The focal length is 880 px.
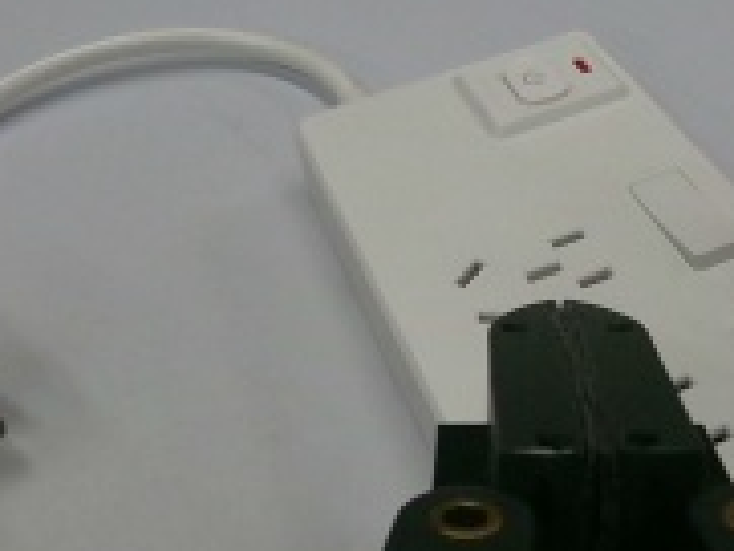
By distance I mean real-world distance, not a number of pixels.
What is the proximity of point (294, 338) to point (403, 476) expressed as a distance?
0.048 metres

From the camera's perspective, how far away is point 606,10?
29.0 centimetres

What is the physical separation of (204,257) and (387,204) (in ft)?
0.195

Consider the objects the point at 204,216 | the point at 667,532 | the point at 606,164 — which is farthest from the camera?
the point at 204,216

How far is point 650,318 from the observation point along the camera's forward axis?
17.4 centimetres

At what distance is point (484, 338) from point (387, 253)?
0.109 ft

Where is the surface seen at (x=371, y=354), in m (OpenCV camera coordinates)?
(0.002, 0.019, 0.212)

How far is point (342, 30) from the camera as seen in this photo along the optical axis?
30.4 cm

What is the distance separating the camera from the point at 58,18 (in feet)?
1.096

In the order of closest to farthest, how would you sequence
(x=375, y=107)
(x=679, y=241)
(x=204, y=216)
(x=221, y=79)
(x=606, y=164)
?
(x=679, y=241) → (x=606, y=164) → (x=375, y=107) → (x=204, y=216) → (x=221, y=79)

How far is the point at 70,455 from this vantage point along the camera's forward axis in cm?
20.7

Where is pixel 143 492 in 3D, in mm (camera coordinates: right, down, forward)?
(-48, 47, 197)

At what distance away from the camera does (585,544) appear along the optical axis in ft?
0.250

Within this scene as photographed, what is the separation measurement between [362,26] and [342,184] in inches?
4.27

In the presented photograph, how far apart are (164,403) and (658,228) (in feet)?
0.395

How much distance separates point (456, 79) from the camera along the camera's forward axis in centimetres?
23.4

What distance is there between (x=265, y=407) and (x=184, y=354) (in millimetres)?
28

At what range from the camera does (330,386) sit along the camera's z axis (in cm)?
20.8

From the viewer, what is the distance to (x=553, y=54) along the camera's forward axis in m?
0.235

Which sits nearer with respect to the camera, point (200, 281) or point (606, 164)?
point (606, 164)

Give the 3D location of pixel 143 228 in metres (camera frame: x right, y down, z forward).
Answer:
(-0.060, -0.012, 0.253)

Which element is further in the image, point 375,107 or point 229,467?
point 375,107

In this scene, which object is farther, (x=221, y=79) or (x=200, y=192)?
(x=221, y=79)
